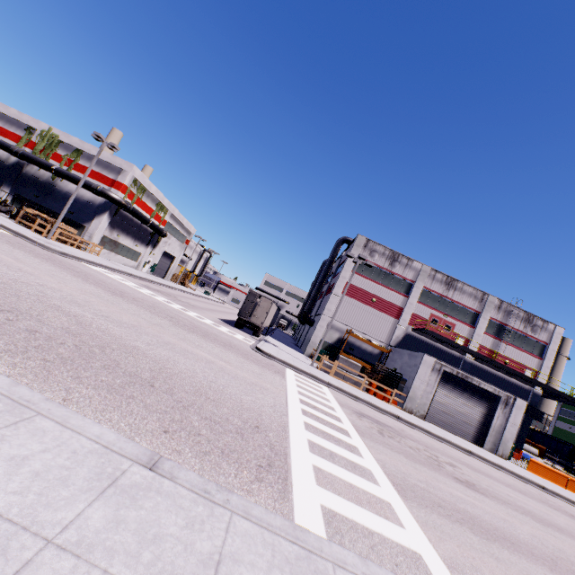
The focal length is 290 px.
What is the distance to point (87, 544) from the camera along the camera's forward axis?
7.53ft

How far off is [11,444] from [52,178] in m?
39.9

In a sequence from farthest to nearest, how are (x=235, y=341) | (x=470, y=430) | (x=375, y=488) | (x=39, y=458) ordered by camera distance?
(x=470, y=430) > (x=235, y=341) > (x=375, y=488) > (x=39, y=458)

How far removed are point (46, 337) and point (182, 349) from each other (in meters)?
4.85

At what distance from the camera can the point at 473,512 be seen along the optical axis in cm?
815

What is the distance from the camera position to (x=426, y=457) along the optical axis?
39.4 feet

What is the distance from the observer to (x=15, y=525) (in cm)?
220

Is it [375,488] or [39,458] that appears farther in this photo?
[375,488]

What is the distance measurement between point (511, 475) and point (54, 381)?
79.8 feet

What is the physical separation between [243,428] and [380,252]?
2962 cm

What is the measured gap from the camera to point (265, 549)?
3.08 metres

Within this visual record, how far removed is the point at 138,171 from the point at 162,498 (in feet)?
123

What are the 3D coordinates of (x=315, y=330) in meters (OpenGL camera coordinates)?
(3.09, -4.67, -31.44)

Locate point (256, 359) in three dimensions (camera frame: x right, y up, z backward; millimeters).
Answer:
(-1725, -4025, -16000)

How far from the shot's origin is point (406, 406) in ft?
75.1

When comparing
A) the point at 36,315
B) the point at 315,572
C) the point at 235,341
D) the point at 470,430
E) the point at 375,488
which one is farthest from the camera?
the point at 470,430

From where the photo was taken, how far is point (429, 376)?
2339cm

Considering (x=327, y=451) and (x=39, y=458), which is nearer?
(x=39, y=458)

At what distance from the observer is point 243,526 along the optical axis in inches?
128

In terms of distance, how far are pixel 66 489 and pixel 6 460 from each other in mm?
623

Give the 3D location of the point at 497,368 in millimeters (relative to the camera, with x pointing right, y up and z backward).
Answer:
(22803, -8838, -31250)

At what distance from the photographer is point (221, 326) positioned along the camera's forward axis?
2373 cm
